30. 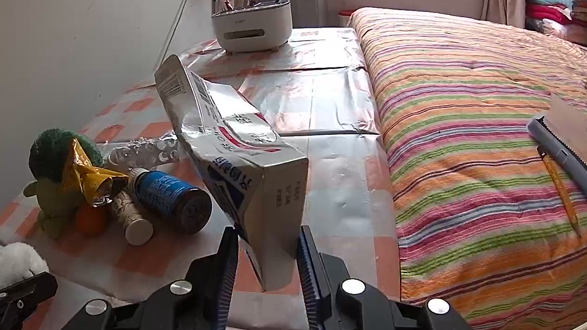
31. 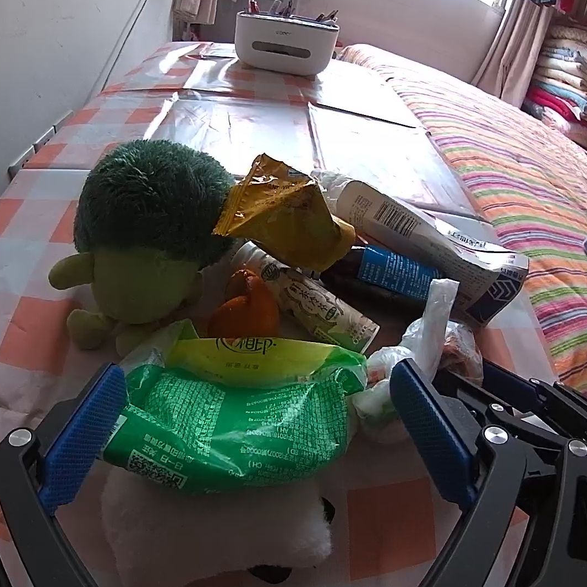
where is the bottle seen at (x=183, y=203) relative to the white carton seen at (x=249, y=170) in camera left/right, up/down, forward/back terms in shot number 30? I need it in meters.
0.064m left / 0.032m down / 0.141m forward
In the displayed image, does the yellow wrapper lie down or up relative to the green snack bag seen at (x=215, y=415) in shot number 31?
Up
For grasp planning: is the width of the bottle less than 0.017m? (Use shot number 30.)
No
